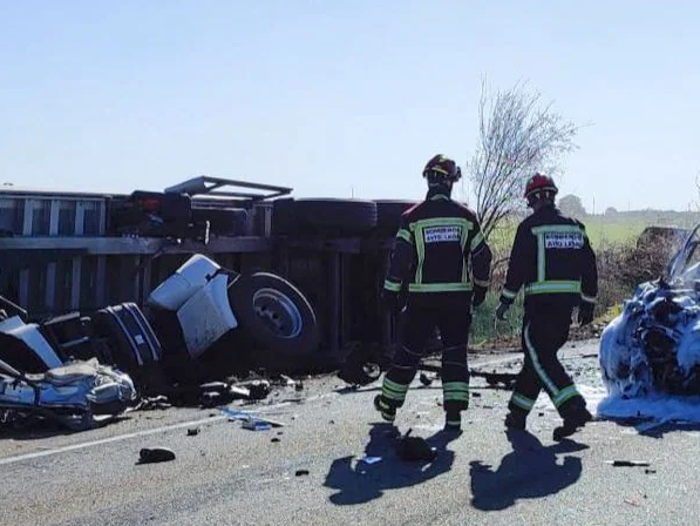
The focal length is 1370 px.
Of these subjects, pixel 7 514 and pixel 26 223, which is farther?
pixel 26 223

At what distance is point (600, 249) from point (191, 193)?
1489 centimetres

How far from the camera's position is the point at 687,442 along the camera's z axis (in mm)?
8055

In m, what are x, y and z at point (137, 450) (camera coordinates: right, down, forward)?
(-1.20, 1.07, 7.95)

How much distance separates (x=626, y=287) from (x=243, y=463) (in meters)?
15.6

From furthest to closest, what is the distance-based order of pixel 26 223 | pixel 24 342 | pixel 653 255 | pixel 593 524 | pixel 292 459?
pixel 653 255 > pixel 26 223 > pixel 24 342 > pixel 292 459 > pixel 593 524

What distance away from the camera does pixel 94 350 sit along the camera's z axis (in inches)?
408

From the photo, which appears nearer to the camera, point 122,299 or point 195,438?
point 195,438

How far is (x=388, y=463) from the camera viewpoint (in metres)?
7.38

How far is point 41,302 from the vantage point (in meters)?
11.7

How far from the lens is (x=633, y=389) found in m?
9.13

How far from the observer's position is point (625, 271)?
899 inches

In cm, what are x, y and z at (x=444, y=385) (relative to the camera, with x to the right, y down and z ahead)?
(60, 77, 857)

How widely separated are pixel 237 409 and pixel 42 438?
169cm

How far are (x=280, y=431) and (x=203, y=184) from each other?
17.5ft

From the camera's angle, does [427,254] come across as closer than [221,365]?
Yes

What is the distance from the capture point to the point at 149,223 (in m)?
12.4

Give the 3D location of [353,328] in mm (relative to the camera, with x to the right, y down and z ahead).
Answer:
(44, 675, 14229)

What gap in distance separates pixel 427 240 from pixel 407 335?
2.10 feet

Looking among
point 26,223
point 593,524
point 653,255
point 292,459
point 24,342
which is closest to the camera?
point 593,524

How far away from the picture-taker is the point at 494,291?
21.1 m

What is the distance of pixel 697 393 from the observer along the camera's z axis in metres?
8.94

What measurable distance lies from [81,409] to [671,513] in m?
4.25
